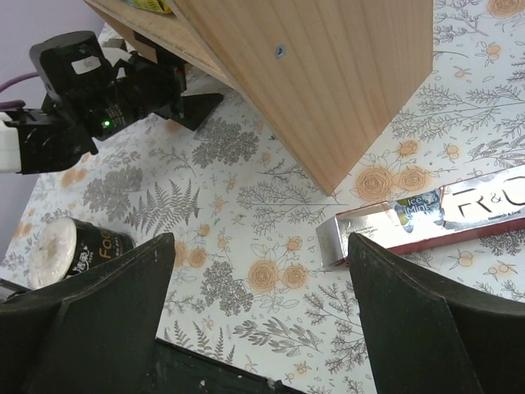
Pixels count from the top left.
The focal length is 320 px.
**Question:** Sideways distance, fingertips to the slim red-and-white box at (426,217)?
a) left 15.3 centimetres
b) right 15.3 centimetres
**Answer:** b) right 15.3 centimetres

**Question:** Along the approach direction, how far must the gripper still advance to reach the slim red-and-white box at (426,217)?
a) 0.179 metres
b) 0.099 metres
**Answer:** b) 0.099 metres

